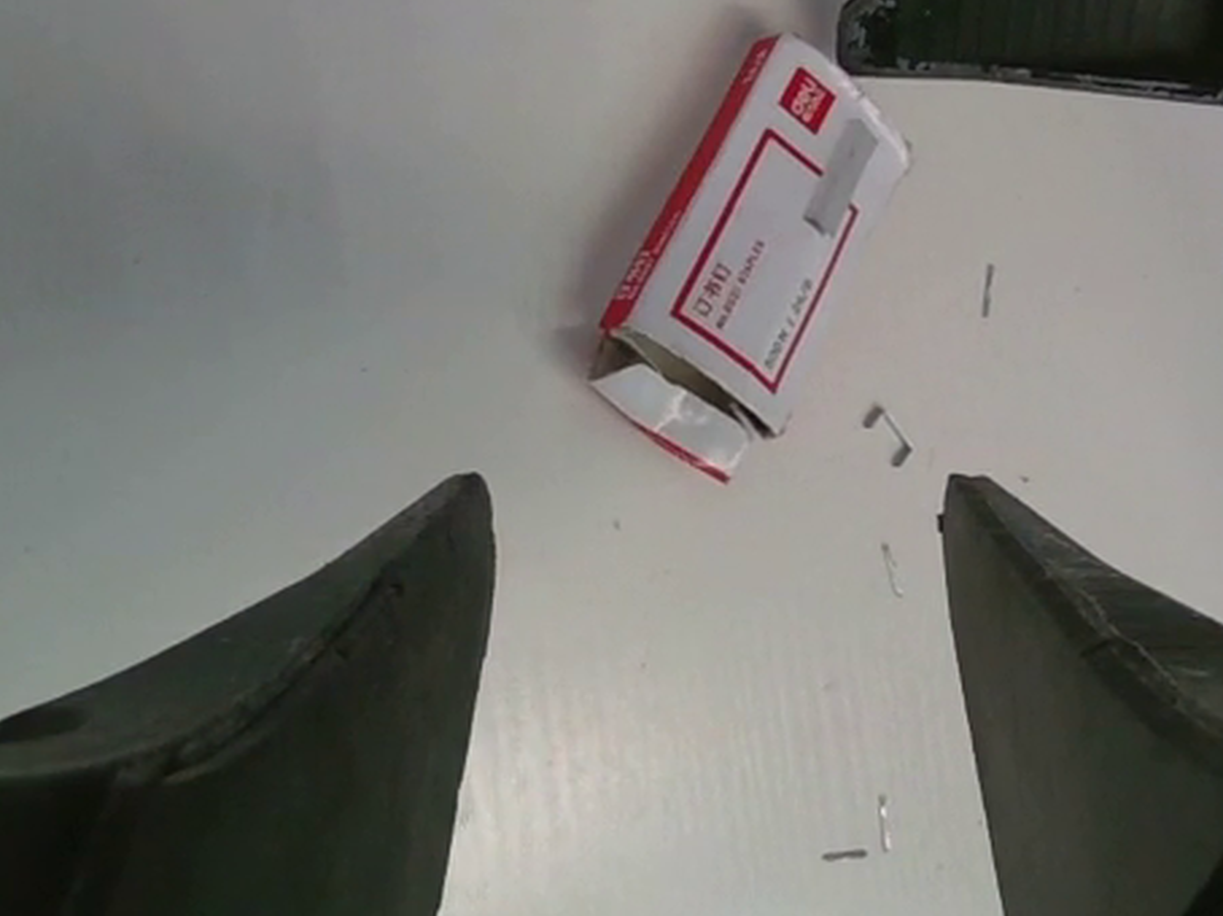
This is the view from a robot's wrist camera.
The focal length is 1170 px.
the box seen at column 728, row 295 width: 4 cm
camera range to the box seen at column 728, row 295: 21 cm
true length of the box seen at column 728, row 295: 8 cm
